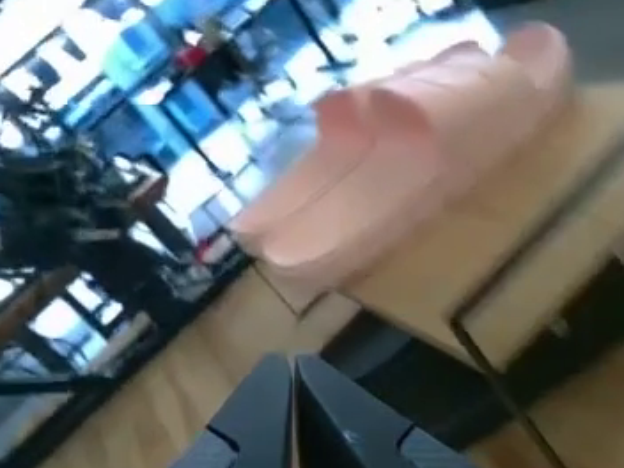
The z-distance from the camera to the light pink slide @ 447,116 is 0.346 metres.
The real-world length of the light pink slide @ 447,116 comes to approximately 0.251 metres.
